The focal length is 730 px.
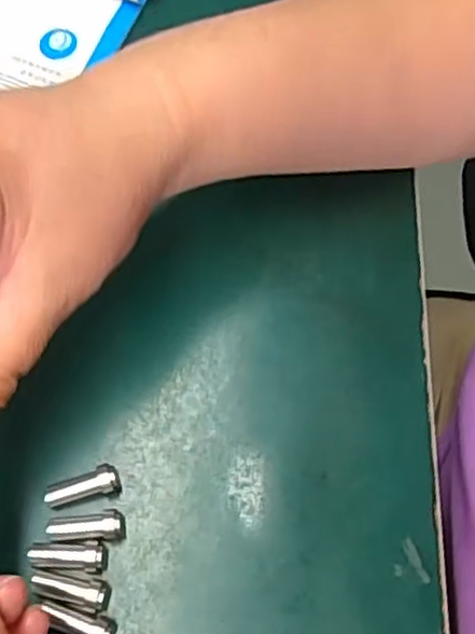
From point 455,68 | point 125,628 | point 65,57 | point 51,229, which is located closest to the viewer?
point 51,229

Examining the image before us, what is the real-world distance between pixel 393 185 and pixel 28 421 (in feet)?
0.578

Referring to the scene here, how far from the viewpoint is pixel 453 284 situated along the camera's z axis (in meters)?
0.608

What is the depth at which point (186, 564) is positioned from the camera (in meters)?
0.253

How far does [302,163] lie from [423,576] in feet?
0.513

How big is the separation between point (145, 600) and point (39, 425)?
0.083 metres

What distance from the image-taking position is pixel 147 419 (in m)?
0.272

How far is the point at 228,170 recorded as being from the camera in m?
0.253

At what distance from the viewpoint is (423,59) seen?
10.99 inches

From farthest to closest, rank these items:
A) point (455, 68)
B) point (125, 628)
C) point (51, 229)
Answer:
point (455, 68) → point (125, 628) → point (51, 229)

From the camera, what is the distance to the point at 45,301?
20.3cm

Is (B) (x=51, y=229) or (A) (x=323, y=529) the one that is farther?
(A) (x=323, y=529)

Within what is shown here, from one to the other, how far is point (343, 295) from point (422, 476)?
0.253ft

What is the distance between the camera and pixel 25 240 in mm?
196

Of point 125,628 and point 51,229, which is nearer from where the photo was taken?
point 51,229

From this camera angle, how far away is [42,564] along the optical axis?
244mm

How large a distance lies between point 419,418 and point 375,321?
0.042 meters

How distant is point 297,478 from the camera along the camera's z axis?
0.266 metres

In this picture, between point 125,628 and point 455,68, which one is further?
point 455,68

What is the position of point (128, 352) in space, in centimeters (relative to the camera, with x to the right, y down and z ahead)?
(-4.5, 1.5, 29.5)

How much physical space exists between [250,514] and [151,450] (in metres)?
0.044

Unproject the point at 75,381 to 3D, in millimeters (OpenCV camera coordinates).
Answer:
(-66, 27, 290)

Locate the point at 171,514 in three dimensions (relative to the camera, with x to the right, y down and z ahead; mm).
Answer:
(-24, 73, 260)
